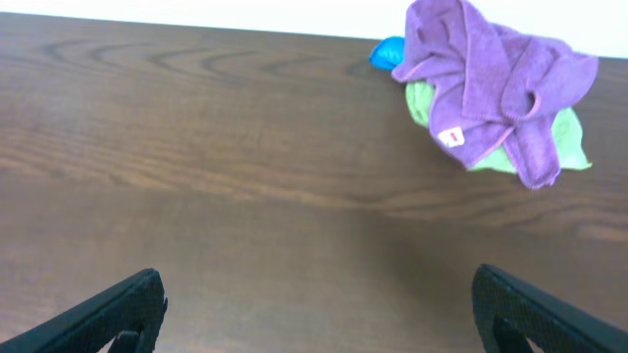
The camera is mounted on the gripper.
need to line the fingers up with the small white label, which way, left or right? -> Right.
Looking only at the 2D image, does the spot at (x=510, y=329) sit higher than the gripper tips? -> No.
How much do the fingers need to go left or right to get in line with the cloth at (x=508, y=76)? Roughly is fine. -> Right by 23 cm.
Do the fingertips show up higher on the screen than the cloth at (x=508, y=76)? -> No.
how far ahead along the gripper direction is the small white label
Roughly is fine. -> 30 cm.
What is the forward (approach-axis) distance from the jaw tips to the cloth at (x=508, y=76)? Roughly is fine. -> 31 cm.
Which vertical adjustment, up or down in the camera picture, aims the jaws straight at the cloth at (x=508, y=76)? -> Up.
